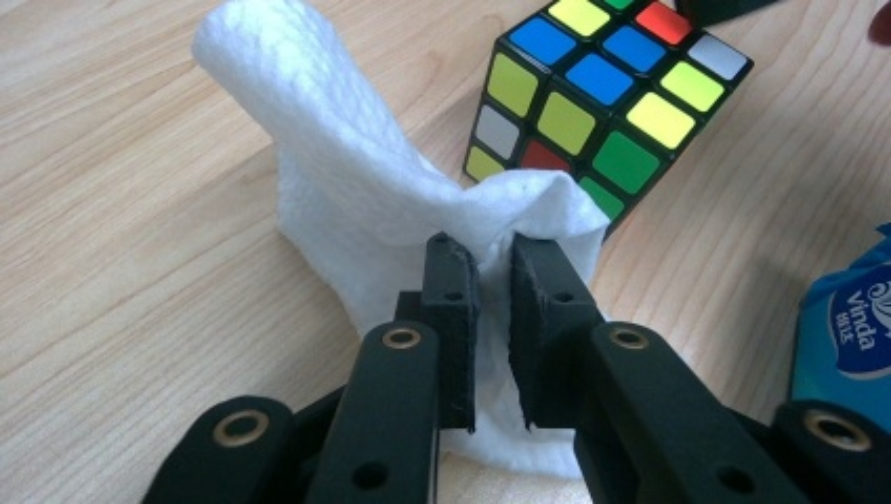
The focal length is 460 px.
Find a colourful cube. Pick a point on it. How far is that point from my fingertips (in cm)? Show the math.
Where the fingertips would meet: pixel (484, 282), depth ~ 11.4 cm
Colourful cube: pixel (610, 80), depth ~ 11.5 cm
Forward = object depth - fingertip depth = 11.5 - 11.4 = 0.1 cm
Right of the fingertips ~ 3.2 cm
Down from the fingertips ~ -5.1 cm
Total distance = sqrt(forward**2 + right**2 + down**2) = sqrt(0.1**2 + 3.2**2 + (-5.1)**2) = 6.0 cm
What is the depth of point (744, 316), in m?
0.157
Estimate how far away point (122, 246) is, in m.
0.138
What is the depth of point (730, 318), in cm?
15.6
